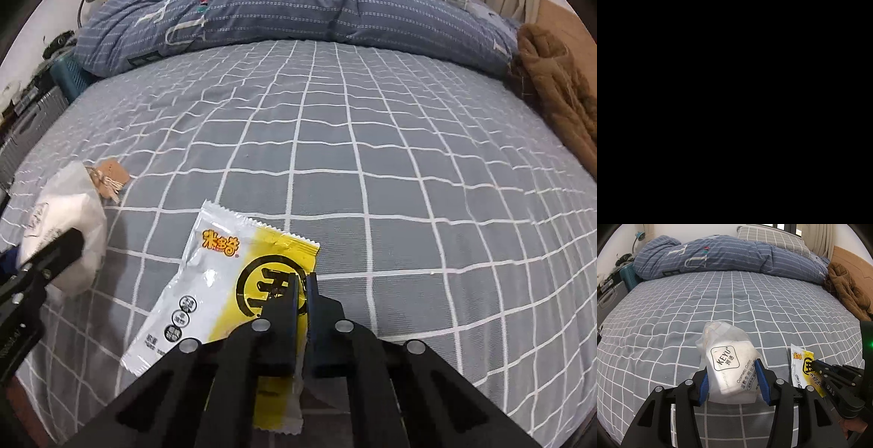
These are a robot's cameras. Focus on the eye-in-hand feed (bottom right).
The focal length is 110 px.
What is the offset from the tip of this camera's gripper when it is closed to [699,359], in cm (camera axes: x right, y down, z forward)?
(-5.6, 0.1, 3.5)

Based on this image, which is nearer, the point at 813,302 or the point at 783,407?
the point at 783,407

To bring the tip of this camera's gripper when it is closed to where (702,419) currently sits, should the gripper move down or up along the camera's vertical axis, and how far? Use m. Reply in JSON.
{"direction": "down", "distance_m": 0.075}

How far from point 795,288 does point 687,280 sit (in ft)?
1.90

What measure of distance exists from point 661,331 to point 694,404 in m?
0.20

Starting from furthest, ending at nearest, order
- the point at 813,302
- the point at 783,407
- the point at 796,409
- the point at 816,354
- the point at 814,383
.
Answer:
the point at 813,302 > the point at 816,354 > the point at 814,383 > the point at 796,409 > the point at 783,407

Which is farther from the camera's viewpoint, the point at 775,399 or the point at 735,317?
the point at 735,317

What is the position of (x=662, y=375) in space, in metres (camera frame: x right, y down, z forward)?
(-0.115, 0.063, 0.135)

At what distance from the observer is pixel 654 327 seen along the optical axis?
210 millimetres

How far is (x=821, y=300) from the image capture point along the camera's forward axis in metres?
0.40

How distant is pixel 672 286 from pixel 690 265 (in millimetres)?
231

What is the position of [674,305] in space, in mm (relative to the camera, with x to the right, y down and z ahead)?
(-183, -96, 279)

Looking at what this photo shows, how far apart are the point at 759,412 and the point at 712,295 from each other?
334 mm

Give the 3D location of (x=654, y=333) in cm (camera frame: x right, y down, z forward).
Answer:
(-18.9, -1.0, 19.9)

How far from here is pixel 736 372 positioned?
0.09m

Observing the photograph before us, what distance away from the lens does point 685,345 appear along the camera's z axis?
18.1 cm

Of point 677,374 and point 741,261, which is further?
point 741,261

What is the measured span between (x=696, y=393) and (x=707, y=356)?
1.59 inches

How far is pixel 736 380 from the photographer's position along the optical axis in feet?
0.29

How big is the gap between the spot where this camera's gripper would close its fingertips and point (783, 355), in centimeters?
10.1

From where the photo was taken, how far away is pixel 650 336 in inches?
7.52

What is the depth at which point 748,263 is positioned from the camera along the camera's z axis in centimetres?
51.6

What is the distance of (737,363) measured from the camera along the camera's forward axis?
99 millimetres

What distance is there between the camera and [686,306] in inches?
10.85

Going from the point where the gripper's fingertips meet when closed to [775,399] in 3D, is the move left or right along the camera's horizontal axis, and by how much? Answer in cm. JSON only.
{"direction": "right", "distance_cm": 3.0}

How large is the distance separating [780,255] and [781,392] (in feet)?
2.42

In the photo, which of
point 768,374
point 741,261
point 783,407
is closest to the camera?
point 783,407
